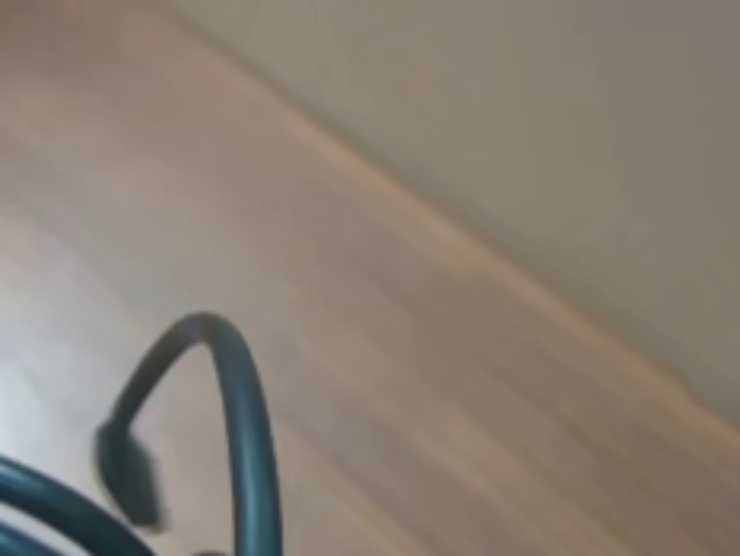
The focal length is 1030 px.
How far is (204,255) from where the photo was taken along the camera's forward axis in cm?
71.0

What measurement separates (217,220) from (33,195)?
132mm

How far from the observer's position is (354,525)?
1.890 feet

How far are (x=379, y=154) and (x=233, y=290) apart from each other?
0.631 feet

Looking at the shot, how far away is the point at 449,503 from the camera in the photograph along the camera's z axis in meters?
0.601

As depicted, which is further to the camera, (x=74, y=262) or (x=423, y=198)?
(x=423, y=198)

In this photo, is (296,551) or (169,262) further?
(169,262)

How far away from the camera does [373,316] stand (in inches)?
27.59

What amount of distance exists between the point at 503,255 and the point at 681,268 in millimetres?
133

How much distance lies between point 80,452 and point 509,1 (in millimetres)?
393

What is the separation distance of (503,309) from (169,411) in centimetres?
25.1

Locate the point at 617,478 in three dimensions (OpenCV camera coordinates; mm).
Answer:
(150, 124, 641)

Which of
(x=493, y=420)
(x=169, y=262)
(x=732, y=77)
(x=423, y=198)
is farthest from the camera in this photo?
(x=423, y=198)

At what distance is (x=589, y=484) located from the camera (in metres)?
0.632

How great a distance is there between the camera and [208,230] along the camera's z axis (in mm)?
730

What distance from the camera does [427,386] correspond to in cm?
66.4

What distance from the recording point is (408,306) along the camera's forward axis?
2.345 feet

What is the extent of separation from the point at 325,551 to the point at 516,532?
114 mm

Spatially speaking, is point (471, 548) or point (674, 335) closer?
point (471, 548)

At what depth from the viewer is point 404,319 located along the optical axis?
70.4 cm

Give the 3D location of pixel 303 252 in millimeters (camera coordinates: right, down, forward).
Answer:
(-49, -17, 732)

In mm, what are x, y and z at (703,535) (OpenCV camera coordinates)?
(196, 154, 621)

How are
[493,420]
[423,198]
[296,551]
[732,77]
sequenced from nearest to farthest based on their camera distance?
[296,551] < [732,77] < [493,420] < [423,198]
